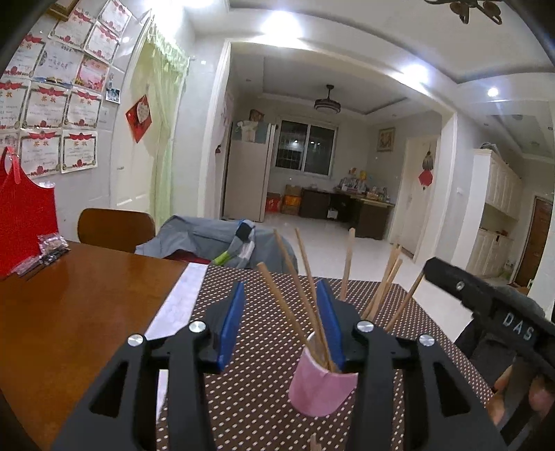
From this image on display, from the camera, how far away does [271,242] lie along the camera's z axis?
2.173ft

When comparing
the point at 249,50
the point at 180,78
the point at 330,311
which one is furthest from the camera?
the point at 249,50

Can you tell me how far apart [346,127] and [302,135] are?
1031 mm

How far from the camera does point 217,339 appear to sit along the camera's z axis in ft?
0.24

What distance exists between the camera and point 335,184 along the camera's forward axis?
4.66 metres

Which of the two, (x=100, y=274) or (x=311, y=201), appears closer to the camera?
(x=100, y=274)

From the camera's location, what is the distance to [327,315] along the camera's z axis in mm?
92

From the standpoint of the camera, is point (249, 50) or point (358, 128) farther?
point (358, 128)

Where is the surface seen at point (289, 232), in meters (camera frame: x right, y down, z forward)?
(0.167, 0.002, 3.315)

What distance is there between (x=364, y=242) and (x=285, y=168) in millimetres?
2348

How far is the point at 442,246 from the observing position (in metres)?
2.39

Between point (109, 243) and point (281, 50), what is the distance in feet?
7.74

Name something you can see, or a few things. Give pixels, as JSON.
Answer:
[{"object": "wooden table", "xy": [87, 297]}]

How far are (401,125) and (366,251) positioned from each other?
2.54m

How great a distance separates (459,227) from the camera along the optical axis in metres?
2.33

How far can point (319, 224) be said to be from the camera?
3986 millimetres

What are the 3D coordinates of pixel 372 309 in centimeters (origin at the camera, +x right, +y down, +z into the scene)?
(11.1, 9.2, 22.4)

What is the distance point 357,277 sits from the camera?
2149 mm
